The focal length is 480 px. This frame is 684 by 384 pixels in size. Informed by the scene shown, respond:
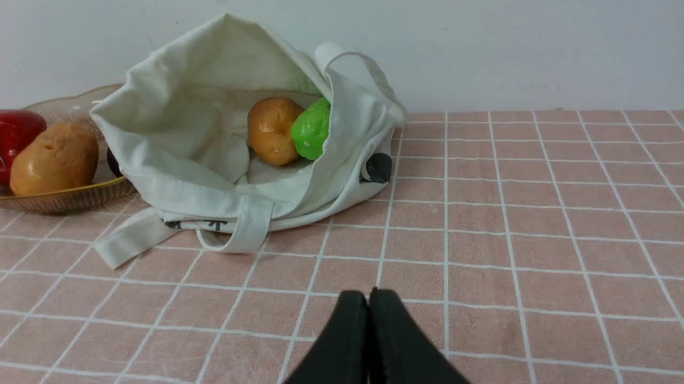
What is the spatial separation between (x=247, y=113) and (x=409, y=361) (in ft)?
1.581

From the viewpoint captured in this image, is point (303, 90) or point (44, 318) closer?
point (44, 318)

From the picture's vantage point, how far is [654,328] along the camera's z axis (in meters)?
0.307

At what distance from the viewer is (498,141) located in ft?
1.750

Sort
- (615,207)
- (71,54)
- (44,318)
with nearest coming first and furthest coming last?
(44,318), (615,207), (71,54)

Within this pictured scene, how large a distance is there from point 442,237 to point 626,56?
332 millimetres

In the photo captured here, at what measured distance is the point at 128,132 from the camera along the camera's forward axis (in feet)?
1.295

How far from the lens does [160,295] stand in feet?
1.180

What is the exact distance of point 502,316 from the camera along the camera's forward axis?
1.061 ft

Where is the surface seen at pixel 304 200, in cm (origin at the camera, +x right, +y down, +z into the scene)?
(-3.9, 0.0, 39.7)

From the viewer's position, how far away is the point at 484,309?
1.082 feet

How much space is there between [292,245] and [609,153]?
13.22 inches

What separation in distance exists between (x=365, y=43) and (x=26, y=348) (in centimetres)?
43.6

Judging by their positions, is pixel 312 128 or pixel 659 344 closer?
pixel 659 344

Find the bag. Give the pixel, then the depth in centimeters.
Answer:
[187, 176], 39.2 centimeters

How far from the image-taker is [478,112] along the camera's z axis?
599 mm

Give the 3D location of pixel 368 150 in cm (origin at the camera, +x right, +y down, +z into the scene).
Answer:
(1.4, -4.4, 42.7)

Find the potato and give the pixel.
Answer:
(273,129)

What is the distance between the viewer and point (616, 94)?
1.874ft
